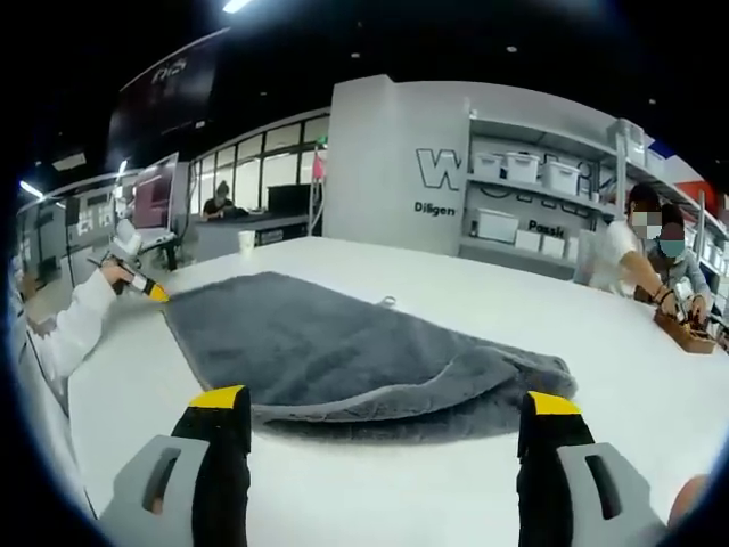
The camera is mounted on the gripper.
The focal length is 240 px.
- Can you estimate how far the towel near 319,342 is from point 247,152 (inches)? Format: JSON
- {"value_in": 207.4}
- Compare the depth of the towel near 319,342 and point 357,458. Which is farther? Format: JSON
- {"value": "towel near 319,342"}
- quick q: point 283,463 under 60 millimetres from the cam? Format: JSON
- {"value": false}
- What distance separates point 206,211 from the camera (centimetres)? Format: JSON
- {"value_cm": 250.1}
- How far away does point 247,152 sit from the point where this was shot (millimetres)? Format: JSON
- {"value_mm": 3930}
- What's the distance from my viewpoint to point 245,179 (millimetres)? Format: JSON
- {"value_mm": 4121}
